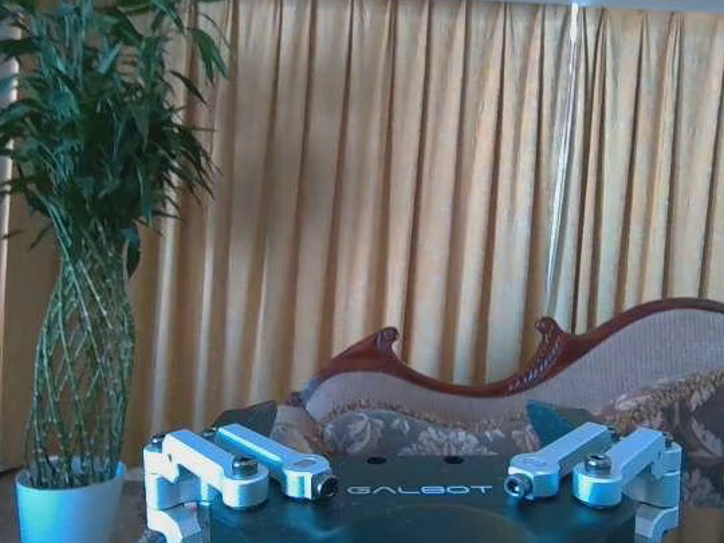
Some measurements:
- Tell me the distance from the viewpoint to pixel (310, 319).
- ~2.45 meters
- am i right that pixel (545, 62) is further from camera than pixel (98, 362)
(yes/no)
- yes
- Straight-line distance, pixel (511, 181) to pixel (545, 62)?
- ~0.56 meters
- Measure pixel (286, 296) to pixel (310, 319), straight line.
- ~0.15 meters
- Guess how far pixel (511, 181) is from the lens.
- ~2.37 meters
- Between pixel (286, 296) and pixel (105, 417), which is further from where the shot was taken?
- pixel (286, 296)
